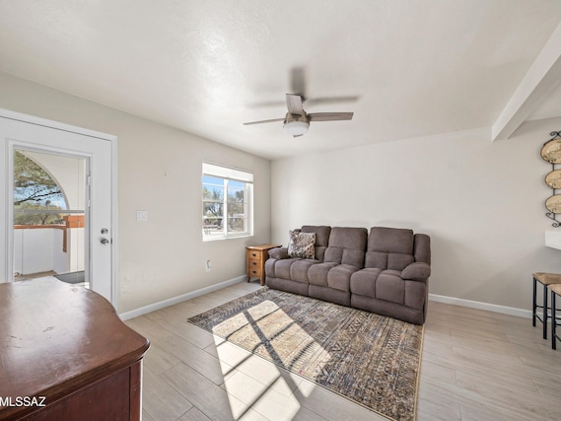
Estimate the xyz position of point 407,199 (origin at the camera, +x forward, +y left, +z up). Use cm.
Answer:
(372, -192, 17)

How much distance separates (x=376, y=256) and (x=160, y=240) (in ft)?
9.87

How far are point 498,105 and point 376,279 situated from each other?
227 centimetres

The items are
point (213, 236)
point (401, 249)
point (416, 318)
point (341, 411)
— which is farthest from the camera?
point (213, 236)

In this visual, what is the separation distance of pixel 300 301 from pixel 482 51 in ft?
10.3

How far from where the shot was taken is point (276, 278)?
3.84 metres

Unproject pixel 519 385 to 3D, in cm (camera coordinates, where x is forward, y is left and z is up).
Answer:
(180, -173, -127)

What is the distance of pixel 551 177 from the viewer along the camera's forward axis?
2.86 m

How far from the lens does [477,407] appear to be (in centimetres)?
161

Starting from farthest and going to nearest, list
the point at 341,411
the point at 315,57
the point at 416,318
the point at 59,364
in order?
1. the point at 416,318
2. the point at 315,57
3. the point at 341,411
4. the point at 59,364

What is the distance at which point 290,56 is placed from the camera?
1.82 m

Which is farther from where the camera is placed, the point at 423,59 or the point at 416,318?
the point at 416,318

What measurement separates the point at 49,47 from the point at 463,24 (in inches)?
110

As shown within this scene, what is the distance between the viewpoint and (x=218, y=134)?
3527mm

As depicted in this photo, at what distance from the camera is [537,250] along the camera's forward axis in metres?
2.95

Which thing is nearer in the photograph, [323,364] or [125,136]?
[323,364]

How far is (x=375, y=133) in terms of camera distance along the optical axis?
349 cm

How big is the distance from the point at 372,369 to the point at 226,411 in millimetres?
1160

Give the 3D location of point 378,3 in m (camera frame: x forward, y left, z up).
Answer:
(1.38, -0.55, 1.17)

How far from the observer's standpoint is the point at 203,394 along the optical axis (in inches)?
65.9

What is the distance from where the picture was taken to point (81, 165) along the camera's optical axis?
8.10 feet

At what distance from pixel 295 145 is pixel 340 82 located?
1.90 meters

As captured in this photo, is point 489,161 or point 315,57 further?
point 489,161
